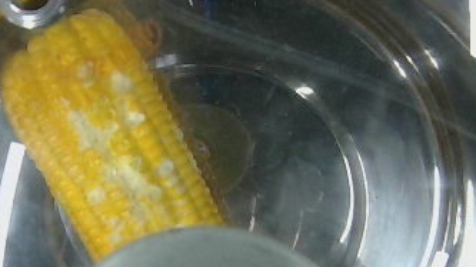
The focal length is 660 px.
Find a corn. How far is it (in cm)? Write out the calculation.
Pixel: (87, 112)
Endpoints: (44, 175), (168, 107)
Apparent span = sqrt((168 - 44)^2 + (175 - 107)^2) = 141 px
Actual span ≈ 4.7 cm
Distance = focal length * actual span / apparent span = 660 * 4.7 / 141 = 22.0 cm
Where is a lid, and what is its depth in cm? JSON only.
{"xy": [368, 37], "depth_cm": 23.3}
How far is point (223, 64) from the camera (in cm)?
26.4
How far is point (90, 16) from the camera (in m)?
0.210
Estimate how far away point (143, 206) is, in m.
0.217
